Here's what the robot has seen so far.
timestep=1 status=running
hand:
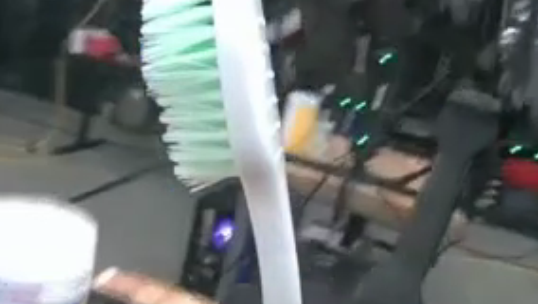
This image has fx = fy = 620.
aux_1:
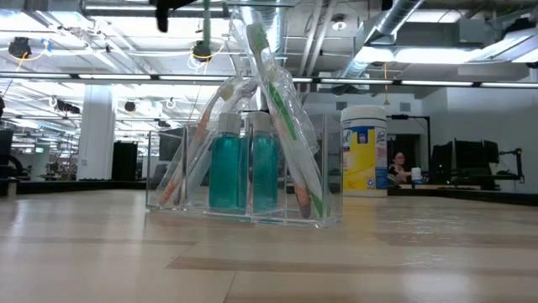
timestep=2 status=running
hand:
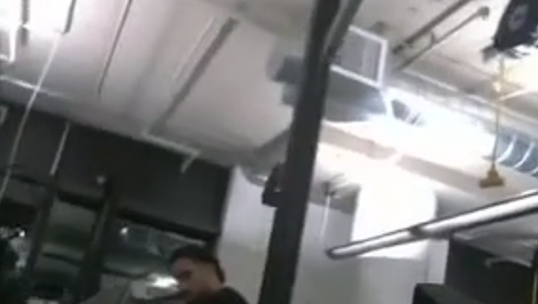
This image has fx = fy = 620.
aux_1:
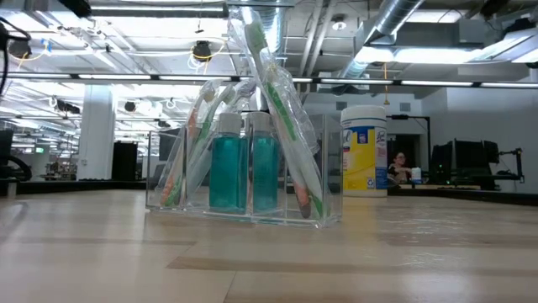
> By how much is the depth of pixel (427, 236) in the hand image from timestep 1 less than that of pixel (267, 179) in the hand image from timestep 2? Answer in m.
4.35m
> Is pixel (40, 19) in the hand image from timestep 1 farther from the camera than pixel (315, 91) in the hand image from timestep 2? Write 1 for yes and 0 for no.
1
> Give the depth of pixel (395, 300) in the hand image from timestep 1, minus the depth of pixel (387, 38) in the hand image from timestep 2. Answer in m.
-2.78m
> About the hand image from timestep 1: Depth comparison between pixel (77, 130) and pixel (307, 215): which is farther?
pixel (77, 130)
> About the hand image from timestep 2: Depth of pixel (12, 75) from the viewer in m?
roughly 4.43m
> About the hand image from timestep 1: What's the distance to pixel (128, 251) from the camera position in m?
roughly 3.15m
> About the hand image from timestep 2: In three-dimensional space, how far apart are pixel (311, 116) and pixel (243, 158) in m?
roughly 4.23m
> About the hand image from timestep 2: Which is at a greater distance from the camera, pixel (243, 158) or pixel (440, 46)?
pixel (243, 158)
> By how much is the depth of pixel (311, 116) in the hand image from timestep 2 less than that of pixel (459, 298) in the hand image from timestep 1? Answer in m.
2.50m
